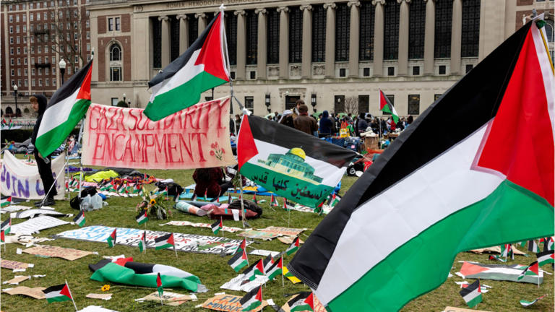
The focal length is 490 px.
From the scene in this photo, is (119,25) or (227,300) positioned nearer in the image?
(227,300)

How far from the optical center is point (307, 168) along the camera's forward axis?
7289mm

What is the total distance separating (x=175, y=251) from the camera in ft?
23.2

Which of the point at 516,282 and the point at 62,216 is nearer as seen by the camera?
the point at 516,282

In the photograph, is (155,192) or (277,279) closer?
(277,279)

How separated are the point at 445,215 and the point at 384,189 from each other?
0.39 m

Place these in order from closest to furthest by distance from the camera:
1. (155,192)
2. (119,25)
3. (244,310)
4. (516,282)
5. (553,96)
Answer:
(553,96)
(244,310)
(516,282)
(155,192)
(119,25)

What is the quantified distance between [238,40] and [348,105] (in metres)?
16.8

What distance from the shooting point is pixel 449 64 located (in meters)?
55.7

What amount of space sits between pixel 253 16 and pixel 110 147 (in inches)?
2194

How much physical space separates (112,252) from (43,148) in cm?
361

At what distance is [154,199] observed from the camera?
947 cm

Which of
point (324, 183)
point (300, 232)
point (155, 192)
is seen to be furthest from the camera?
point (155, 192)

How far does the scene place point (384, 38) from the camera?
57938mm

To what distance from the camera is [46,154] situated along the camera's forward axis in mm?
9578

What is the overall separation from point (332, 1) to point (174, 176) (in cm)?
4684

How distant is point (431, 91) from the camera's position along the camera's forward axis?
55.8 meters

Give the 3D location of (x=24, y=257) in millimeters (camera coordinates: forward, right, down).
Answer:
(7090, -3679, 1479)

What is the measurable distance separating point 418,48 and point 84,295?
56806 millimetres

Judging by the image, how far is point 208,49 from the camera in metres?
8.27

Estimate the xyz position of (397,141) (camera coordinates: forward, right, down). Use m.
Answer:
(3.14, 0.77, -0.09)

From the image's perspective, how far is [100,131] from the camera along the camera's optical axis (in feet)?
33.7

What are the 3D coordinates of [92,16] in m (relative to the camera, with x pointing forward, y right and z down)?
(70.44, -26.82, -20.24)
